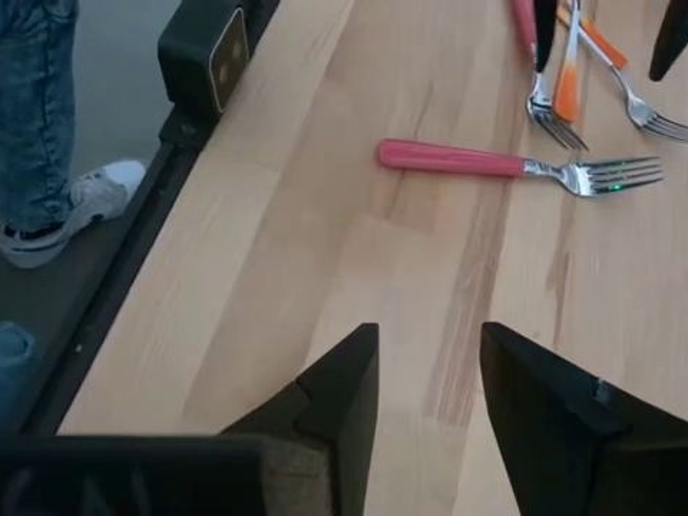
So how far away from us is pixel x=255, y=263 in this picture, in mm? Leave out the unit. 251
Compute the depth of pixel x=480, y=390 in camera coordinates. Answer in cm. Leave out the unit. 25.0
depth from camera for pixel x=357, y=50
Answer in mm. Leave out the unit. 309
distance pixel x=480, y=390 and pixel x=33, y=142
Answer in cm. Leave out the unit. 77.8
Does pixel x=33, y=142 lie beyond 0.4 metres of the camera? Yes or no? yes
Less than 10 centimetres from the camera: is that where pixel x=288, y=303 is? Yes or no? no
